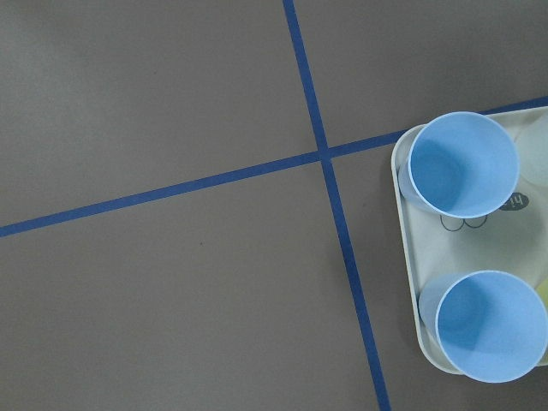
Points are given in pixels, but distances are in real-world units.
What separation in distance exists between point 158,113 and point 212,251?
144mm

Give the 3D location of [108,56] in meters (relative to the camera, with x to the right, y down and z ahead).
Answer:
(-0.165, -0.150, 0.394)

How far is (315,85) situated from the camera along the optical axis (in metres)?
0.379

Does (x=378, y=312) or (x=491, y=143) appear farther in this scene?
(x=378, y=312)

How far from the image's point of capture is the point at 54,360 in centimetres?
37.8

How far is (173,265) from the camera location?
0.376m

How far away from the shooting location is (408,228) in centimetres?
36.2

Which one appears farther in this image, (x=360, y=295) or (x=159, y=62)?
(x=159, y=62)

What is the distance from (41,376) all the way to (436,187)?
0.410 meters

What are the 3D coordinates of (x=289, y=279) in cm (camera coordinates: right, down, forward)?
(1.4, 6.6, 36.8)

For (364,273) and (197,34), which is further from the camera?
(197,34)

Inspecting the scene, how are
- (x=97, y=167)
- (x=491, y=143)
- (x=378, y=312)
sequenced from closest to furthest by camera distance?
1. (x=491, y=143)
2. (x=378, y=312)
3. (x=97, y=167)

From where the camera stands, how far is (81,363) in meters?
0.376

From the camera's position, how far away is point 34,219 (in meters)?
0.387

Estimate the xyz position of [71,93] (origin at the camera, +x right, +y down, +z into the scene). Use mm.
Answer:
(-201, -113, 394)

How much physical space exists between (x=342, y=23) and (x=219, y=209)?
0.213 meters

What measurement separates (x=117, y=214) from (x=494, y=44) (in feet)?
1.280

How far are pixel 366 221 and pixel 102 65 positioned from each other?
0.981 feet

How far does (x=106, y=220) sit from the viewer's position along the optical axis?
0.383 m

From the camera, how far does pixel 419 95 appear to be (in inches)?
14.64

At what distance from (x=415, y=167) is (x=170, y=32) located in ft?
0.882

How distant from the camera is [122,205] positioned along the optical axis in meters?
0.383

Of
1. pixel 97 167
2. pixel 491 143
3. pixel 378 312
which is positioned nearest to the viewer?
pixel 491 143
